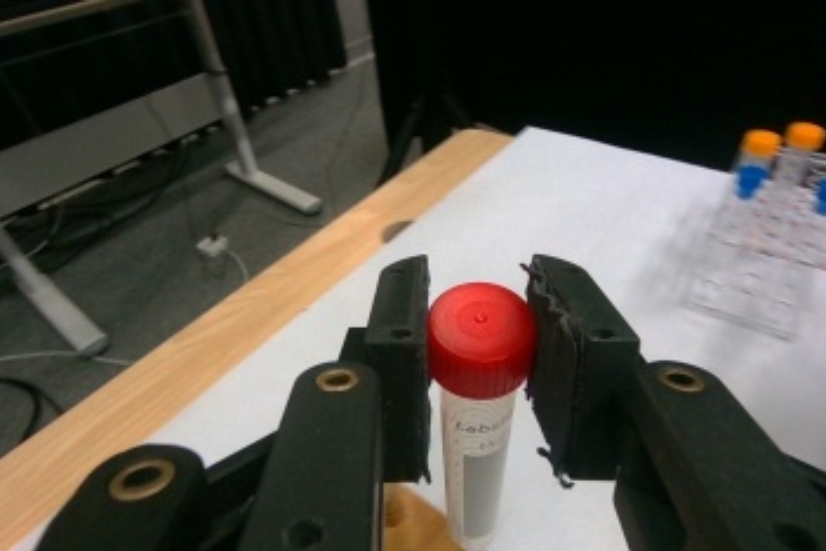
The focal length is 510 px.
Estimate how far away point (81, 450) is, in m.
0.375
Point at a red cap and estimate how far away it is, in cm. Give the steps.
Position in the image: (481, 321)
Edge pixels: (482, 283), (482, 399)
Size in the image = 399 − 283 = 116 px
True size ≈ 2.1 cm
Depth = focal length × true size ÷ size in the image = 510 × 2.1 ÷ 116 = 9.2 cm
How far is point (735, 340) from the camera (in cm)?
38.3
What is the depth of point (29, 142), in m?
1.333
